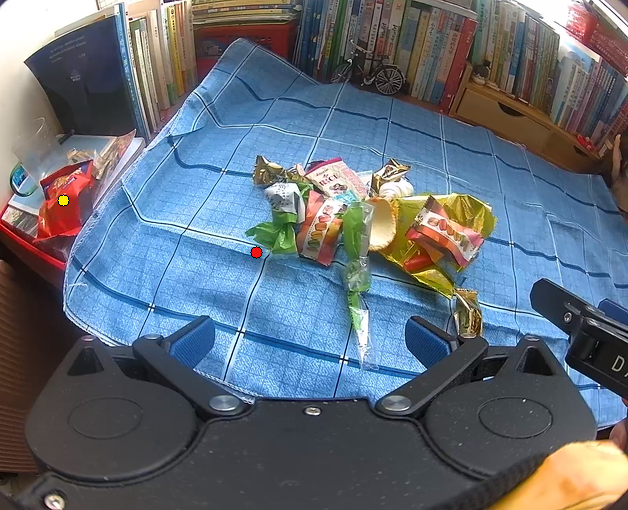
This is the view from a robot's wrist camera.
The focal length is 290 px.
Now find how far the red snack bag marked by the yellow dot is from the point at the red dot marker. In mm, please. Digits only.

260

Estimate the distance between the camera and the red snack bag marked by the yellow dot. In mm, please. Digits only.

260

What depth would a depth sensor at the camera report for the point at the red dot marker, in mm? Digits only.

329

